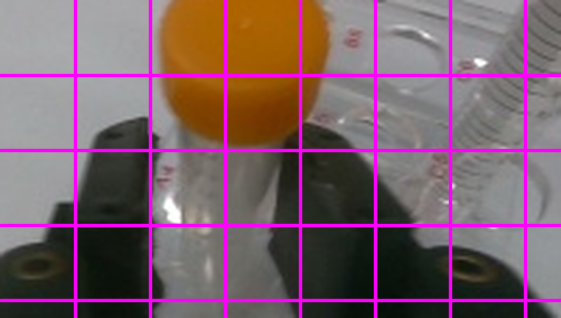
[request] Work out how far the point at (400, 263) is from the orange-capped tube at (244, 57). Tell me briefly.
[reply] Estimated: 3.4 cm.
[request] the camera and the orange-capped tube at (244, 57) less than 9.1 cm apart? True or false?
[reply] True
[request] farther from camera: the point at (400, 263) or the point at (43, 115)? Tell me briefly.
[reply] That's the point at (43, 115).
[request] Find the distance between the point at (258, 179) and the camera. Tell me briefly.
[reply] 8.7 cm, roughly.
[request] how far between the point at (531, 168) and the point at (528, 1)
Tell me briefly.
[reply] It's about 10.6 cm.
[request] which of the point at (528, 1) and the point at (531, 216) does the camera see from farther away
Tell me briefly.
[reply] The point at (531, 216) is more distant.
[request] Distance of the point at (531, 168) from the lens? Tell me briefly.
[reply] Depth: 21.4 cm.
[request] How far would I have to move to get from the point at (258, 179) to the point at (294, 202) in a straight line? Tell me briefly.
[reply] 0.7 cm
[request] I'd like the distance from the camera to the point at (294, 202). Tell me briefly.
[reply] 9.0 cm.
